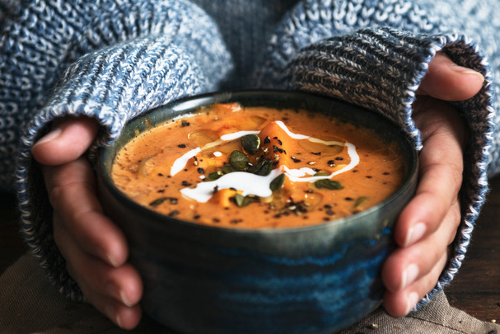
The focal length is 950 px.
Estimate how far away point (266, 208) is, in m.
0.414
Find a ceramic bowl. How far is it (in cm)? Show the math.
Pixel: (260, 259)
Opposite edges: (132, 254), (394, 244)
Apparent span = √((394 − 132)² + (254 − 244)²) = 262 px
Actual span ≈ 11.0 cm
Depth = focal length × actual span ÷ apparent span = 950 × 11.0 ÷ 262 = 39.9 cm
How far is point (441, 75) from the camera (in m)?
0.466
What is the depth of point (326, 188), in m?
0.428
